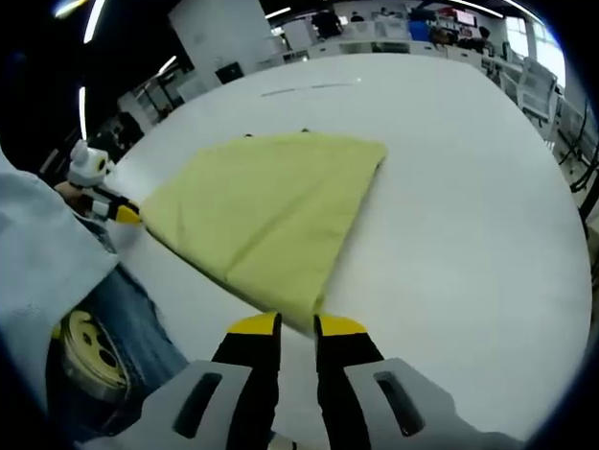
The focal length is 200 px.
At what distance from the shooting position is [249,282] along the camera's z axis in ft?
0.499

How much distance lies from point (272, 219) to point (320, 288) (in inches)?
3.28

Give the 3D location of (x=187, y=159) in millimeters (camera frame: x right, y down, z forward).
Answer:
(-248, -145, 385)

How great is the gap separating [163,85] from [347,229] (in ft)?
22.588

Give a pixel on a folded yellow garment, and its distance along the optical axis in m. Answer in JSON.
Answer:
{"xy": [267, 210], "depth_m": 0.198}

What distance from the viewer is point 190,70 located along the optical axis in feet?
7.827

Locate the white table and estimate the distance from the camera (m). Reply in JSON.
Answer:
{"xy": [463, 244], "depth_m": 0.119}

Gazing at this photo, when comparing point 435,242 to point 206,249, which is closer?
point 435,242

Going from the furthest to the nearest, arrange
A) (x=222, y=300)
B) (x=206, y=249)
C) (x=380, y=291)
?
(x=206, y=249)
(x=222, y=300)
(x=380, y=291)

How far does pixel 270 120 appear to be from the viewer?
1.171ft

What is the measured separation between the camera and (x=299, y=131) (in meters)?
0.284

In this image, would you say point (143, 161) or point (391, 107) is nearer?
point (391, 107)

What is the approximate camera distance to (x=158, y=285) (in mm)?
189

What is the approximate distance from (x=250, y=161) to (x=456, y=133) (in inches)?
11.55

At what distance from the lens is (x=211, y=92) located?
1.178m

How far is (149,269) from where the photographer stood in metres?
0.211

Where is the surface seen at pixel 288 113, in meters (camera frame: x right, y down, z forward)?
(-0.020, -0.215, 0.351)

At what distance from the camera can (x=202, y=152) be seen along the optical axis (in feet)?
1.208

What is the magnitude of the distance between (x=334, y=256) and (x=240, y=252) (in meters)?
0.084
